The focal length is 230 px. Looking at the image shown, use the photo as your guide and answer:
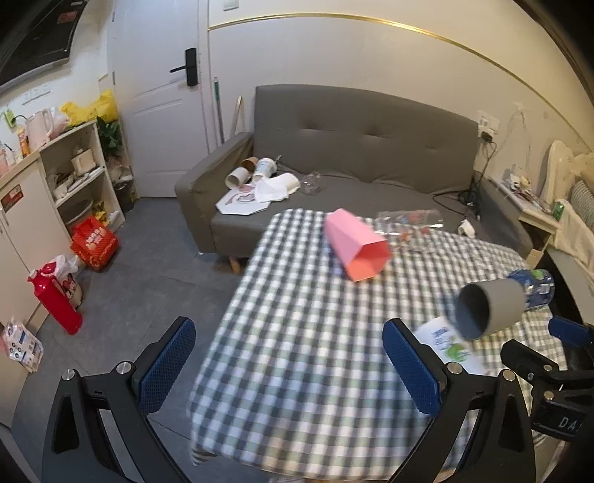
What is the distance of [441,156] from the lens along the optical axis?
864mm

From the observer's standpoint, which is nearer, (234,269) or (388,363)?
(388,363)

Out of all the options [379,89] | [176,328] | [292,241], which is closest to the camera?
[176,328]

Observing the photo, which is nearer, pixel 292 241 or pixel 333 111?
pixel 292 241

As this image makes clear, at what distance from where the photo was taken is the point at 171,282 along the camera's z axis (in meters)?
0.970

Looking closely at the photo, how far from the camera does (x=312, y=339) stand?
233mm

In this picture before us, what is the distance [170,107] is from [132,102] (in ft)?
1.282

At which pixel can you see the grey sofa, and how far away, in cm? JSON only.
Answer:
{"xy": [371, 126], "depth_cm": 89.8}

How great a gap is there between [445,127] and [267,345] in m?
1.193

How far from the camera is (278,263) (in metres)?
0.318

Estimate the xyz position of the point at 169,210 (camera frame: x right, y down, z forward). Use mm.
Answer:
(-835, -304, 1430)

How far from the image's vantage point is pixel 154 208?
1.482 meters

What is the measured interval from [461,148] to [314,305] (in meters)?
1.149

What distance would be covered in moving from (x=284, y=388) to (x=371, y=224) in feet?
1.021

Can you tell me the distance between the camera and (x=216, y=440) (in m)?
0.147

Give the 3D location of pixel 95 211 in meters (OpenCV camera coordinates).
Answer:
(-1.346, -0.294, 1.151)

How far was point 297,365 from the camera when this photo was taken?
0.210 metres

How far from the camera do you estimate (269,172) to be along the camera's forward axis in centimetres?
97.1
